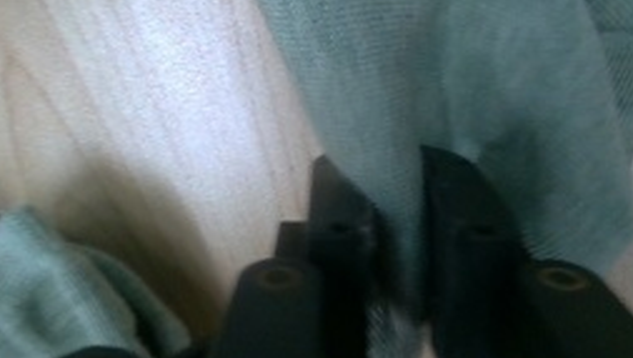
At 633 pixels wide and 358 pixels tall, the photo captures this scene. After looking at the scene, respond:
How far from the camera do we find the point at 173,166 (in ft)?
0.38

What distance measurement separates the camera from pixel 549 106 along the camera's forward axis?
0.08 m

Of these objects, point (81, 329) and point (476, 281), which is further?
point (81, 329)

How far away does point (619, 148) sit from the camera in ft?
0.28

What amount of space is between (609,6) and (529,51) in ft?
0.04

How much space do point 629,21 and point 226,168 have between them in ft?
0.26

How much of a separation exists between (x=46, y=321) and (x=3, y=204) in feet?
0.10

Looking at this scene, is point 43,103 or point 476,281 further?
point 43,103

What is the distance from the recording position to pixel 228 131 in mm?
113

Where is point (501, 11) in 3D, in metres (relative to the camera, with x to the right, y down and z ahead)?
(0.028, -0.025, 0.081)

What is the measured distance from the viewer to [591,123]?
0.08m

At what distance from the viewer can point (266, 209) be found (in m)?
0.12

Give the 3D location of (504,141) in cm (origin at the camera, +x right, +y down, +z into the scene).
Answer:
(3.1, -0.6, 8.9)

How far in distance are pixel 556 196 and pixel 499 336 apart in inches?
1.01

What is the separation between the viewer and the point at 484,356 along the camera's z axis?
3.16 inches

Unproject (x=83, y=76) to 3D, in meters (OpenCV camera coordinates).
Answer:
(-0.047, -0.021, 0.111)

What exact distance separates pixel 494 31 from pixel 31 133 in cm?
9.5

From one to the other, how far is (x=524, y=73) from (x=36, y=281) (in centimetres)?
9.6

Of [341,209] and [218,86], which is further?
[218,86]

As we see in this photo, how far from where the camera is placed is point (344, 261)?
0.08m

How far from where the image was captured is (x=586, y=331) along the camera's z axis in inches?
2.39
